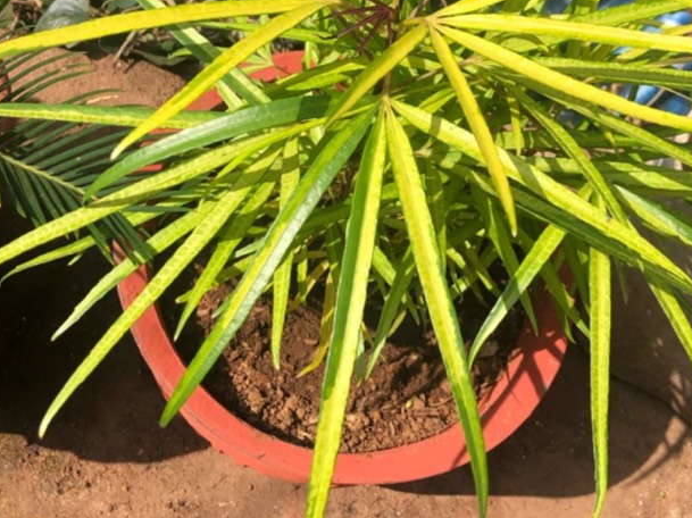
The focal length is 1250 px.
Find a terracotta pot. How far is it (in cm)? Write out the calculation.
Pixel: (374, 464)
Edge pixels: (142, 354), (527, 416)
Size in the image = √((527 − 142)² + (416 − 354)²) = 390 px
Actual size ≈ 30.0 cm
Depth = focal length × actual size / size in the image = 1250 × 30.0 / 390 = 96.2 cm
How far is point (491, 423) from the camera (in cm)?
98.2
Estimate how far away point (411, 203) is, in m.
0.763
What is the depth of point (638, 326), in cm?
116.7
